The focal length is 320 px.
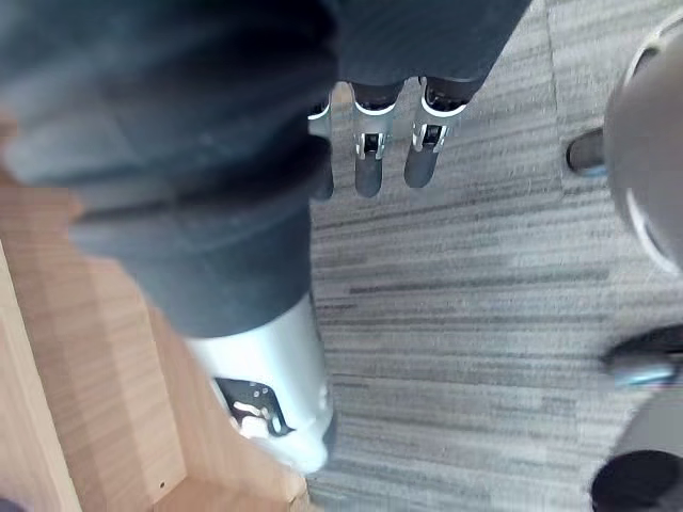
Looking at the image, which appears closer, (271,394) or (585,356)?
(271,394)

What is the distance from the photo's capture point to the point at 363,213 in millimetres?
638

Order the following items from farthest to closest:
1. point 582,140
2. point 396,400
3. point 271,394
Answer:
point 396,400
point 582,140
point 271,394

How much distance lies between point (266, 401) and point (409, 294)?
0.584 metres

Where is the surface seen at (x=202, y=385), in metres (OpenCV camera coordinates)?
(-0.324, 0.291, 0.802)

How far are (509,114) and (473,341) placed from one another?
387mm

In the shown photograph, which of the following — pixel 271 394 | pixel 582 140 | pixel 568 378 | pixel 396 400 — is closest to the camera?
pixel 271 394

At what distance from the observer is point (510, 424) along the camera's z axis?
59.0 centimetres

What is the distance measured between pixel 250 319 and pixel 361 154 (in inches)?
5.39

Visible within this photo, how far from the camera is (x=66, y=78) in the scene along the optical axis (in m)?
0.037

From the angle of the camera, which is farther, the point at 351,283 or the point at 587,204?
the point at 351,283

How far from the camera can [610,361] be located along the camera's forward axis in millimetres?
507

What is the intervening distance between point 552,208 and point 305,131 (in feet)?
1.878

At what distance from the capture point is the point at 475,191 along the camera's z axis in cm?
54.7

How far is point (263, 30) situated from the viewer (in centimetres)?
4.5

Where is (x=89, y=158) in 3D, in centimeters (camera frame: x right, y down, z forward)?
(-3.2, -1.4, 4.2)

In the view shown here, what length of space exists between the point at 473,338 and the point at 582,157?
1.091 feet

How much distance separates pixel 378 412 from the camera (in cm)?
70.4

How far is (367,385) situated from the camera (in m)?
0.704

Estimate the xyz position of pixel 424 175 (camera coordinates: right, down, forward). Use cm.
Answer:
(4.9, -4.9, 17.1)

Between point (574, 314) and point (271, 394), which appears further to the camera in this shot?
point (574, 314)

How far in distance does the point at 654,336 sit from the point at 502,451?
32.0 cm

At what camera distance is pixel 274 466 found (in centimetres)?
76.7
